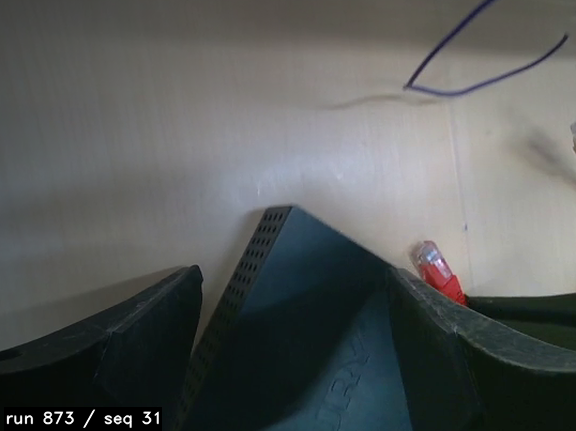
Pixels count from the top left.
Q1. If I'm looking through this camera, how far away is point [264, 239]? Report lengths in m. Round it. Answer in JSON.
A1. {"estimate_m": 0.15}

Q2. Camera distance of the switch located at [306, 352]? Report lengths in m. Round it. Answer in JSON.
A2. {"estimate_m": 0.14}

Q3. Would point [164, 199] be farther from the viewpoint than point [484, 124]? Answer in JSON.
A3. {"estimate": false}

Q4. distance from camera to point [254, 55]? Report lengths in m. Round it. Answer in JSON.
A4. {"estimate_m": 0.17}

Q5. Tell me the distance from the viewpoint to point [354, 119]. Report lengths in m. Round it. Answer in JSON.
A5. {"estimate_m": 0.18}

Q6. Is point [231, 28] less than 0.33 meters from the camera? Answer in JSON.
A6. {"estimate": true}

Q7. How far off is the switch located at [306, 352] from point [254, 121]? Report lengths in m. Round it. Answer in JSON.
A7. {"estimate_m": 0.09}

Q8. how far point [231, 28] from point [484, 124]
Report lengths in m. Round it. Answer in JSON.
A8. {"estimate_m": 0.14}

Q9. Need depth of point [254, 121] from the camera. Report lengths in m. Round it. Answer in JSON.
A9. {"estimate_m": 0.16}

